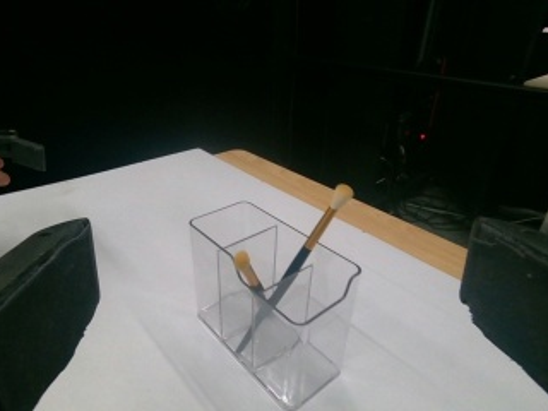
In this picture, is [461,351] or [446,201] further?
[446,201]

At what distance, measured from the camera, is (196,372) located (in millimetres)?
291

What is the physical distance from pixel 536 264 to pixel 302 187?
574 mm

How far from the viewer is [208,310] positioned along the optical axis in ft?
1.05

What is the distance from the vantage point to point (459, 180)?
6.177 ft

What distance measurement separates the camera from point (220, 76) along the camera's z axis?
1239 mm

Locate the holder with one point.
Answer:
[285,309]

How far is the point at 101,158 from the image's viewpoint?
977 millimetres

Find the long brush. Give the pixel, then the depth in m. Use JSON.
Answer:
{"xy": [319, 226], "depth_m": 0.273}

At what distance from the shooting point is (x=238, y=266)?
21.7 centimetres

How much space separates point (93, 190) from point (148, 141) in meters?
0.56

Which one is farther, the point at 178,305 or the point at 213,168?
the point at 213,168

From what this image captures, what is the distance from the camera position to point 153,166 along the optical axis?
651 millimetres

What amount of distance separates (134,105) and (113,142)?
122mm

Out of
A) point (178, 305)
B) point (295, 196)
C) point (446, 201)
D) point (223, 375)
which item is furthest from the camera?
point (446, 201)

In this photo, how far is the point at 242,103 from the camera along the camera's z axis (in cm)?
136.0

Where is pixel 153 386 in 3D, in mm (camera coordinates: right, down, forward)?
(-92, 138, 277)

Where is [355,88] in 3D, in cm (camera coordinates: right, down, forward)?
(35.0, -51.1, 165.0)

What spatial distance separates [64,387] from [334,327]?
0.21 meters
